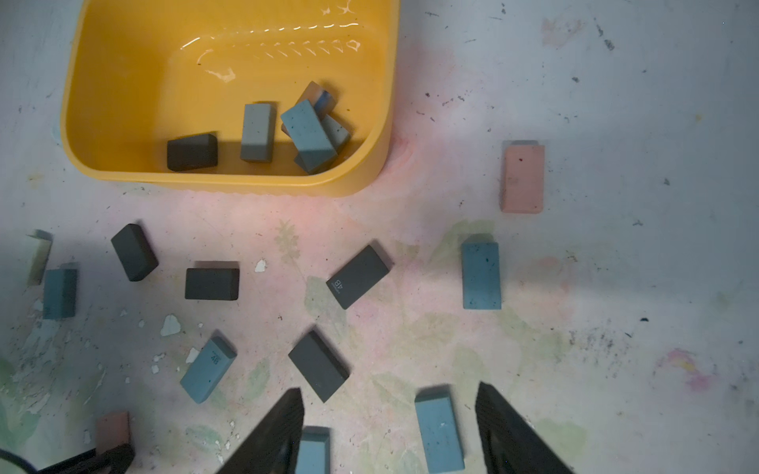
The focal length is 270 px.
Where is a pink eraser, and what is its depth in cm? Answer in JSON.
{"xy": [520, 198], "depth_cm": 18.8}
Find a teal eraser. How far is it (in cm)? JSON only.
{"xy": [257, 145], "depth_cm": 22.4}
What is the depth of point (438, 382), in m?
0.195
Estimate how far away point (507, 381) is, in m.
0.187
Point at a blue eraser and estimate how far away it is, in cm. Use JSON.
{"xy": [480, 265], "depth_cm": 18.8}
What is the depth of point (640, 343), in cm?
17.5
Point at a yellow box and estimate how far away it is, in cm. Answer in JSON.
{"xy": [170, 66], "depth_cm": 25.3}
